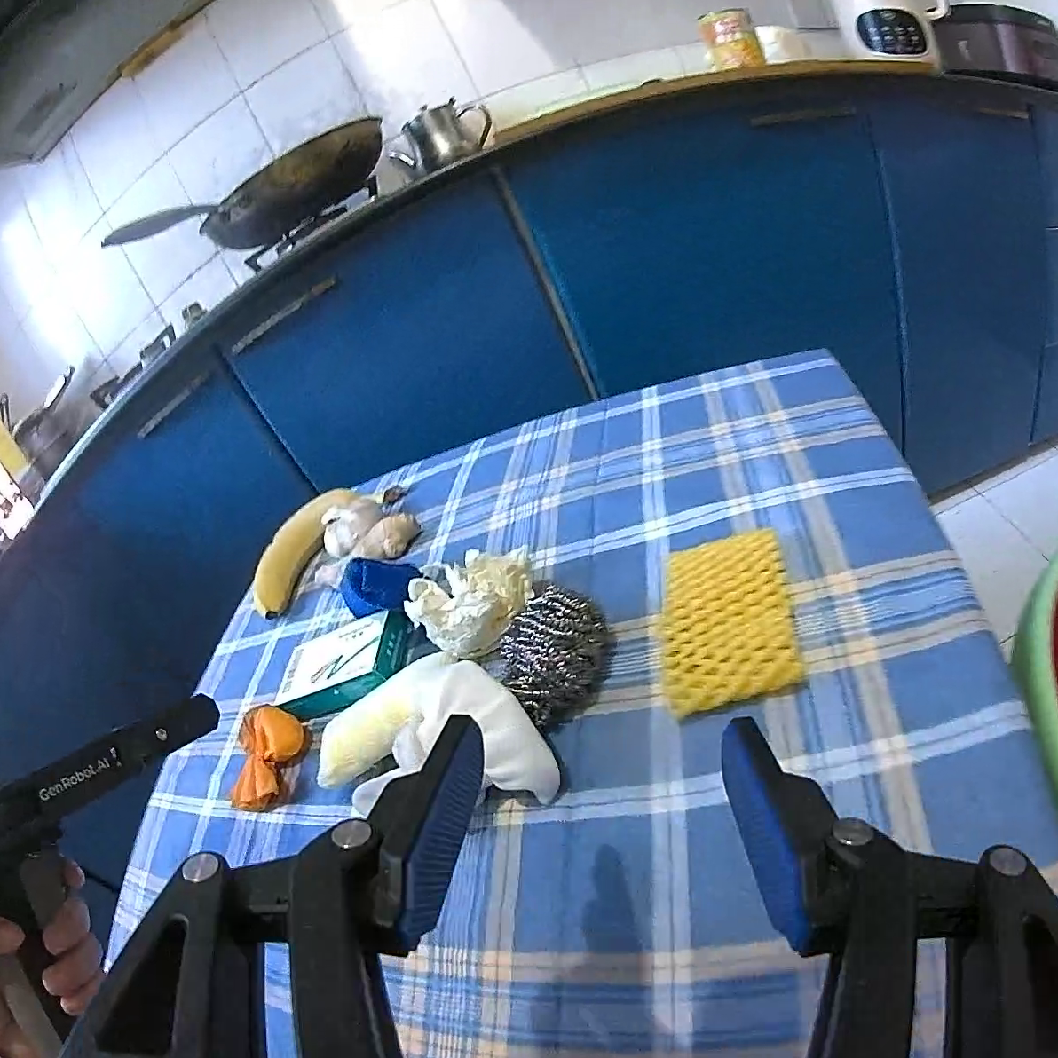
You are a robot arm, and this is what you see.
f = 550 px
Suppose a gust pushed the yellow sponge at pixel (730, 643) leftward in the camera's view. Would that bring it nearer to the wok at pixel (330, 166) side to side?
Answer: yes
Looking at a see-through print of this image from the printed side, is the yellow sponge at pixel (730, 643) to the right or left of the wok at pixel (330, 166)?
Answer: right
Would a depth camera at this viewpoint give the wok at pixel (330, 166) a greater depth reading than the yellow sponge at pixel (730, 643)?
Answer: yes
